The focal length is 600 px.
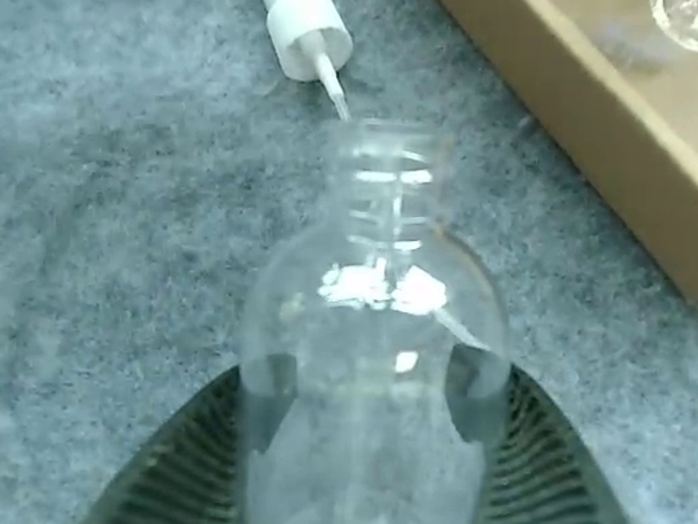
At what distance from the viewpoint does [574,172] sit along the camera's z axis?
17.5 cm

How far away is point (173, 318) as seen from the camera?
177 mm

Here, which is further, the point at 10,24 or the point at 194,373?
the point at 10,24

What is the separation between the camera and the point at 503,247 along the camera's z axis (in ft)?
0.561

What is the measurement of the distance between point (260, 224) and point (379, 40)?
7.2cm

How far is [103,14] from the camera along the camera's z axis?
21.0 centimetres

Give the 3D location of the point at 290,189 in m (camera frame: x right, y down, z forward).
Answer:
(-0.018, -0.022, 0.184)

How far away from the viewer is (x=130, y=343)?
0.580 ft

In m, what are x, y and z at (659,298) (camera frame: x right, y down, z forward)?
(0.085, 0.010, 0.162)

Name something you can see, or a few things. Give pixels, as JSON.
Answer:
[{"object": "bottle", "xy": [367, 316]}]

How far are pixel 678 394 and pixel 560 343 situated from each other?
0.032 m

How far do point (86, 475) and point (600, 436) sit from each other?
0.448ft

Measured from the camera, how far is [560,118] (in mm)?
164

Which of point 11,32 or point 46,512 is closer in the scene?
point 46,512

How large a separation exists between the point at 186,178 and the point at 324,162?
43 mm

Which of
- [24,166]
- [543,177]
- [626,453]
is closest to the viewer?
[626,453]

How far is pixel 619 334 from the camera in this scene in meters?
0.161

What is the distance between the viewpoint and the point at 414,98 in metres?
0.187
